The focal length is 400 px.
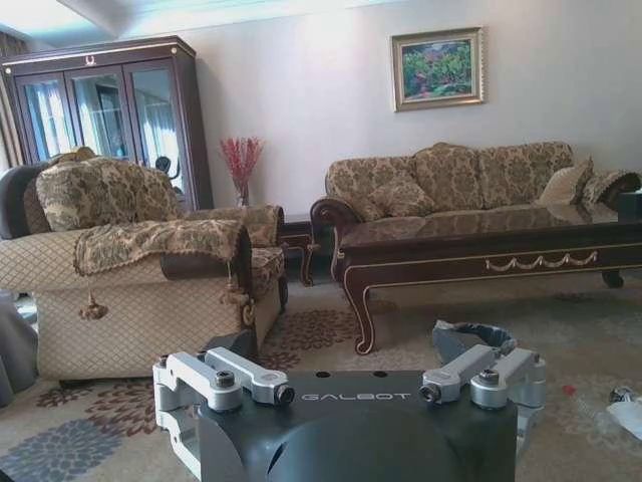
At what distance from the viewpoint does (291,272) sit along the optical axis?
3536mm

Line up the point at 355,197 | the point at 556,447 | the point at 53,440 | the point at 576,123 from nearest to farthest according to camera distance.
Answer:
the point at 556,447 < the point at 53,440 < the point at 355,197 < the point at 576,123

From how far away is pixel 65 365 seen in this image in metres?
1.61

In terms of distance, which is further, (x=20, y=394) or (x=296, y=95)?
(x=296, y=95)

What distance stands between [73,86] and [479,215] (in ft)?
11.16

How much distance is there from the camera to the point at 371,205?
9.902ft

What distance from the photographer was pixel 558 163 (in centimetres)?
322.3

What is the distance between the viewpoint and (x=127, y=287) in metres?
1.53

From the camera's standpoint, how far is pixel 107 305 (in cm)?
155.5

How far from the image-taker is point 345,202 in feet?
9.47

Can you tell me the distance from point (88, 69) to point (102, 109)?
32.2 cm

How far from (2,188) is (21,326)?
2.031ft

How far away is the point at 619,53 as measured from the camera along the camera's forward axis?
3.36 metres

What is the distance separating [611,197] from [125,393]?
310.0 cm

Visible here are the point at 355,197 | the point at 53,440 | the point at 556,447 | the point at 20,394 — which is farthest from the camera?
the point at 355,197

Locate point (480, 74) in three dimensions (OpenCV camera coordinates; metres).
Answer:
(1.389, -1.512, 3.455)

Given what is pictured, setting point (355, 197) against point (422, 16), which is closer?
point (355, 197)

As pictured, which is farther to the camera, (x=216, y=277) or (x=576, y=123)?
(x=576, y=123)

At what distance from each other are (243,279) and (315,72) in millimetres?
2659

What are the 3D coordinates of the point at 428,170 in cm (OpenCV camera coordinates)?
(89.7, -64.8, 335.0)

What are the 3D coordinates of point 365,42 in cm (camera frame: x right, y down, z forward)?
(37.8, -181.2, 349.3)

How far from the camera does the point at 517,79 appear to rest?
3457 millimetres

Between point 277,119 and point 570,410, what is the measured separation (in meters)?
3.18
